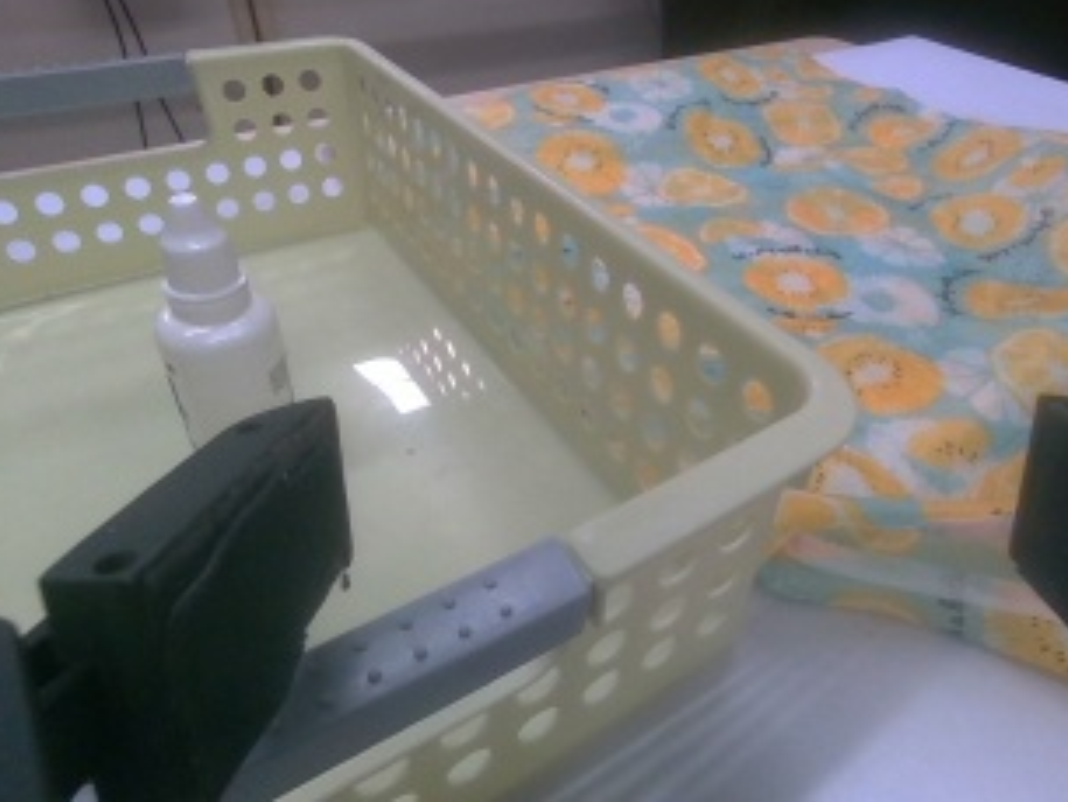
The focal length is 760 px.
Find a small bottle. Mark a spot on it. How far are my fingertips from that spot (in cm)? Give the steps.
Where the fingertips would meet: pixel (671, 432), depth ≈ 11.4 cm
Small bottle: pixel (218, 334), depth ≈ 19.9 cm
Ahead = object depth − fingertip depth = 19.9 − 11.4 = 8.5 cm
Right of the fingertips ≈ -11.1 cm
Down from the fingertips ≈ -2.0 cm
Distance = √(ahead² + right² + down²) = √(8.5² + (-11.1)² + (-2.0)²) = 14.1 cm
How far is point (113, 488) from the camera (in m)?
0.23
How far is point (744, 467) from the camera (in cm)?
12.4
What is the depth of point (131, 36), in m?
1.23
